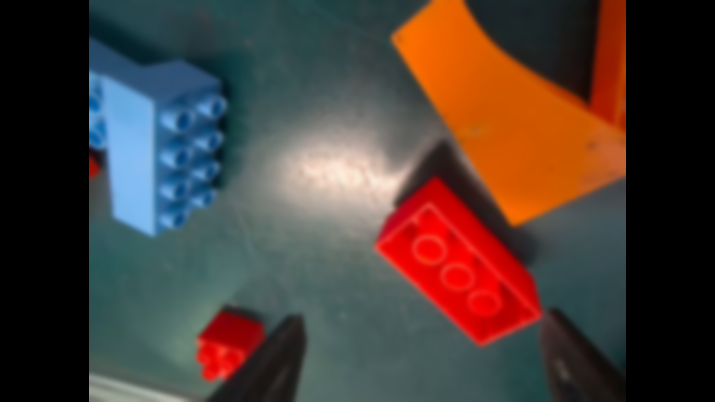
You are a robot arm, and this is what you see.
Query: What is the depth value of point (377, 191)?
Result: Approximately 13.5 centimetres.
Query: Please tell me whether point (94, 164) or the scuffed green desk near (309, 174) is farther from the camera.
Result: Point (94, 164).
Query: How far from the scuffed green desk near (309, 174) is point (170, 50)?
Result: Approximately 7.5 centimetres.
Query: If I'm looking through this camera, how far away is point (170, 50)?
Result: Approximately 13.5 centimetres.
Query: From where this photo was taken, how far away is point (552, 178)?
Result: Approximately 7.6 centimetres.
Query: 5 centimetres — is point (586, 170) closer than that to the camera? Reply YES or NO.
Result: NO.
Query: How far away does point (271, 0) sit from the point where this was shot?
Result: Approximately 10.9 centimetres.
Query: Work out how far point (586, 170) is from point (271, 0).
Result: Approximately 11.9 centimetres.
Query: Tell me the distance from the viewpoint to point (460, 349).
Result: Approximately 16.9 centimetres.
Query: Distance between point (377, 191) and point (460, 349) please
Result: Approximately 10.3 centimetres.
